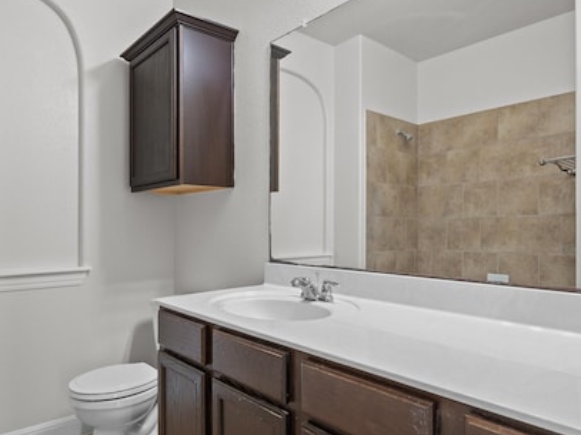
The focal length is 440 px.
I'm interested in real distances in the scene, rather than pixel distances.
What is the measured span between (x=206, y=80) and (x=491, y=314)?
163 centimetres

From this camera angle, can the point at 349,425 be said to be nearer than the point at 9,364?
Yes

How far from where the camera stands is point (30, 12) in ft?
7.33

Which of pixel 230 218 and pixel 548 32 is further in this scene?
pixel 230 218

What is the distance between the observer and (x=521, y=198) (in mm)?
1230

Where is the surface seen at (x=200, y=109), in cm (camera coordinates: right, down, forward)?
(-44, -53, 211)

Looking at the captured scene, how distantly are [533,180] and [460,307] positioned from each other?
0.42 m

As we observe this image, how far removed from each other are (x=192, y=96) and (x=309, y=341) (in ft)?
4.76

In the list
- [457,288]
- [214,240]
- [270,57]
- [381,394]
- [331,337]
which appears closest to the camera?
[381,394]

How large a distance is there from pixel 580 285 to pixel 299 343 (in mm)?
718

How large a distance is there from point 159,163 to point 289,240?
81cm

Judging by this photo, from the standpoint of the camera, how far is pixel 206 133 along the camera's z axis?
2.12 m

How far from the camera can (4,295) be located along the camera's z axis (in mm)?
2168

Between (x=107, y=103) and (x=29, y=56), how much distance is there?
1.43 ft

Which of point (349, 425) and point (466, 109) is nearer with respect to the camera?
point (349, 425)

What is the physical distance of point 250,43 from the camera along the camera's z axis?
2143 millimetres

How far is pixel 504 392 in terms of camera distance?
732 mm

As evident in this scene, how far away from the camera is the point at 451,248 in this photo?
1378mm

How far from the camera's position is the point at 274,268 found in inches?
78.9

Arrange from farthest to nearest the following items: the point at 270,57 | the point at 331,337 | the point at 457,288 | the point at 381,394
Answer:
the point at 270,57 > the point at 457,288 > the point at 331,337 > the point at 381,394

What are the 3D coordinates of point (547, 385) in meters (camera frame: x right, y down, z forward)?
(0.44, 0.29, 0.76)

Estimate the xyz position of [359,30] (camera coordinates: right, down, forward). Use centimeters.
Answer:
(26, -71, 166)

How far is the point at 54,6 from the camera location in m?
2.30
